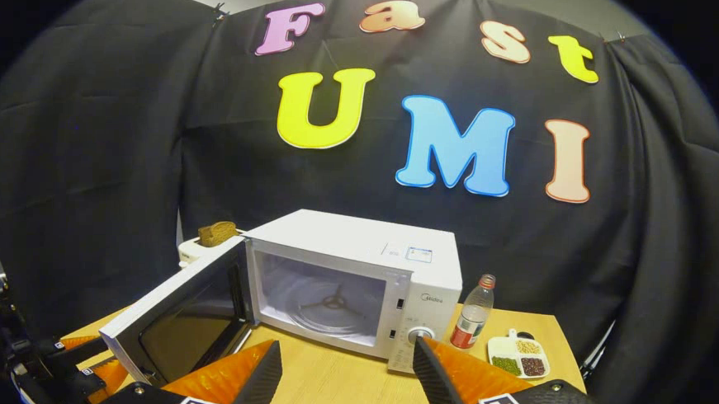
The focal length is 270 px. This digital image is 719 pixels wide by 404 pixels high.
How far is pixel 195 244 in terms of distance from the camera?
1.611 feet

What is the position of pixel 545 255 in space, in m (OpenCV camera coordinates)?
(0.560, 0.157, 0.636)

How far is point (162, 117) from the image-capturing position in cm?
87.5

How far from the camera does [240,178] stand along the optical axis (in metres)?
0.885

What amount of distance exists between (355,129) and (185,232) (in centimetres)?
76.2

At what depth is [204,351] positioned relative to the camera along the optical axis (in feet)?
1.034

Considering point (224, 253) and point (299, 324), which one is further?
point (299, 324)

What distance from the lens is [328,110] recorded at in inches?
31.40

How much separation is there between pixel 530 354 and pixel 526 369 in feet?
0.177

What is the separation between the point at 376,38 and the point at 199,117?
30.68 inches

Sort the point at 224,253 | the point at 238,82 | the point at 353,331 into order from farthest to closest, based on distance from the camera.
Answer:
1. the point at 238,82
2. the point at 353,331
3. the point at 224,253

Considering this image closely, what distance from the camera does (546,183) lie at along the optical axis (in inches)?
25.45

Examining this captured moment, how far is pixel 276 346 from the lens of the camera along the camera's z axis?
0.122 meters

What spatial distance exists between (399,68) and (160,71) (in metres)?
1.130

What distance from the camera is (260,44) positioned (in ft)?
2.822

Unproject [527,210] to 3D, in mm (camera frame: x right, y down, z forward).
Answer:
(492, 12, 662)

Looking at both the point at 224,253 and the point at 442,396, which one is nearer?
the point at 442,396
